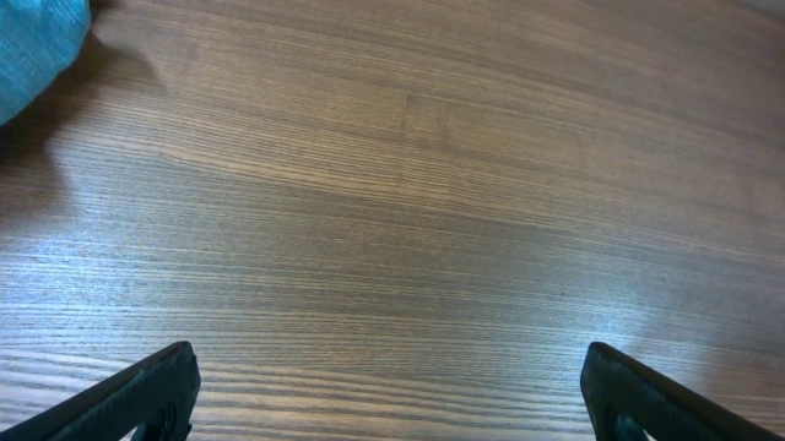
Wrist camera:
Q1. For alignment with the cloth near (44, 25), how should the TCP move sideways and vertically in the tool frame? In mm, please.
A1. 192 to the left and 74 up

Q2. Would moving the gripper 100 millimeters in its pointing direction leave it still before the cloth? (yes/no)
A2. Yes.

